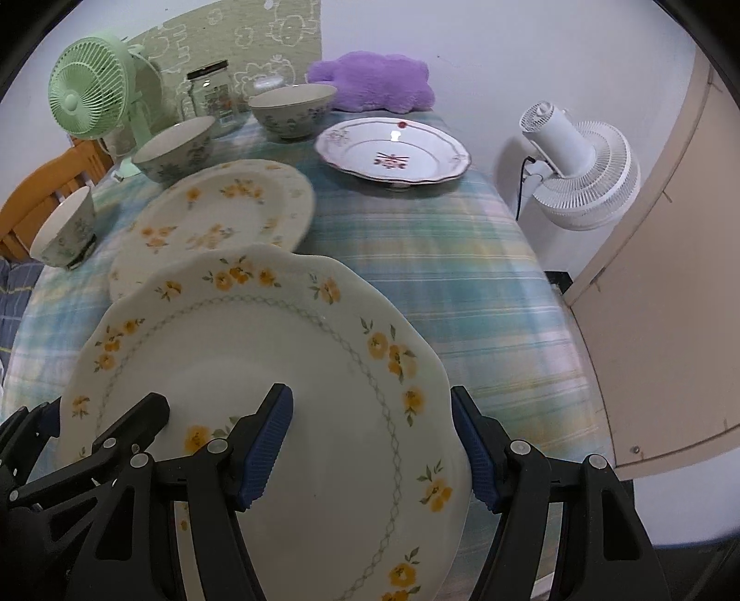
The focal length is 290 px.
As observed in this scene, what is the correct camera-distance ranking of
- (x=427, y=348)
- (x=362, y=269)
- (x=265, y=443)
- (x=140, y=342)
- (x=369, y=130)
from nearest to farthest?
1. (x=265, y=443)
2. (x=427, y=348)
3. (x=140, y=342)
4. (x=362, y=269)
5. (x=369, y=130)

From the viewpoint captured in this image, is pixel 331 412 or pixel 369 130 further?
pixel 369 130

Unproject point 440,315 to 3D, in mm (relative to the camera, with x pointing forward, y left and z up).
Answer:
(200, -53, 1)

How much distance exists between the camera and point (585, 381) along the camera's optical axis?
17.4 cm

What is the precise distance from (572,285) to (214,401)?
1.35m

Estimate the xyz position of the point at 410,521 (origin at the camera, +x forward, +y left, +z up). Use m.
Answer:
(0.080, -0.015, -0.072)

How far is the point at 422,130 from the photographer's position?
0.31m

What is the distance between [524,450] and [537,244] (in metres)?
1.05

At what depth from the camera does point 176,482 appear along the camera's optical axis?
0.192 ft

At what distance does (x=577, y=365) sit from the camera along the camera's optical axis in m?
0.18

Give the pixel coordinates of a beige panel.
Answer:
(648, 277)

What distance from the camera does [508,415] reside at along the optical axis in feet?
0.54

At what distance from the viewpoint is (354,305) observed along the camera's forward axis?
12.1 cm

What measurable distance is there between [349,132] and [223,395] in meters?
0.33

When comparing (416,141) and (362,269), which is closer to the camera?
(362,269)

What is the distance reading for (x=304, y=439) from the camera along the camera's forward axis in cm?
11.5

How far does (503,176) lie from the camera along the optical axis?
25.14 inches

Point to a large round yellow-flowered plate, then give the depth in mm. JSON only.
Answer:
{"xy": [217, 208], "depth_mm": 247}

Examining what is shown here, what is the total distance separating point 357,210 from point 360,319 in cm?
17.1
